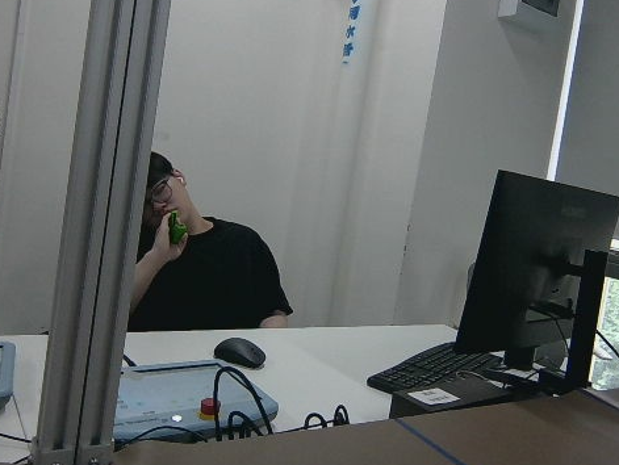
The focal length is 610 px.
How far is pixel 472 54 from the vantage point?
2.404 m

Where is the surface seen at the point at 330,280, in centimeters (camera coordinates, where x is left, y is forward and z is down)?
(-9.2, 267.7, 21.0)

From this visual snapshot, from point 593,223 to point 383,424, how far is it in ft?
2.345

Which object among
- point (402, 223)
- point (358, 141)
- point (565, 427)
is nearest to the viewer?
point (565, 427)

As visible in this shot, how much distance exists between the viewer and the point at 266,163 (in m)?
2.649

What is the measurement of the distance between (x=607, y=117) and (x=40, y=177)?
234.2 cm

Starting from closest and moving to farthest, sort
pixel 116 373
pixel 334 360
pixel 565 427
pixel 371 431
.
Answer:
pixel 116 373, pixel 371 431, pixel 565 427, pixel 334 360

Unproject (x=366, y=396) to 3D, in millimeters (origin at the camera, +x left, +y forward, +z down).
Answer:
(-105, 1139, 303)

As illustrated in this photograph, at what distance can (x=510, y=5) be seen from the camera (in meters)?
2.439

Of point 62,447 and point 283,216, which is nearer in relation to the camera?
point 62,447

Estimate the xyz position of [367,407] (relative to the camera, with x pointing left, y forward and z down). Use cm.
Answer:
(-10.3, 109.1, 31.1)

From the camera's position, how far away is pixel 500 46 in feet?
8.145

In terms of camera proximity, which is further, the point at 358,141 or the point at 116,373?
the point at 358,141

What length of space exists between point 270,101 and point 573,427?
2.015m

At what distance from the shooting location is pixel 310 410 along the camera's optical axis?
1.043m

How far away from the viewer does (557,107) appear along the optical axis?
2766 mm

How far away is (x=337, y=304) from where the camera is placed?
2.641 metres

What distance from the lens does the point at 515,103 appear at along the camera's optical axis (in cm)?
259.8

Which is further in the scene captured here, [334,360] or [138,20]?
[334,360]

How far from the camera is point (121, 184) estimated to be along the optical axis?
53.5 cm

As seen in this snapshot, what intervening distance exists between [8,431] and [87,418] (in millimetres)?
346

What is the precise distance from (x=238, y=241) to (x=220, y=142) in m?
0.910

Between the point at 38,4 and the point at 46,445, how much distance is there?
2024mm
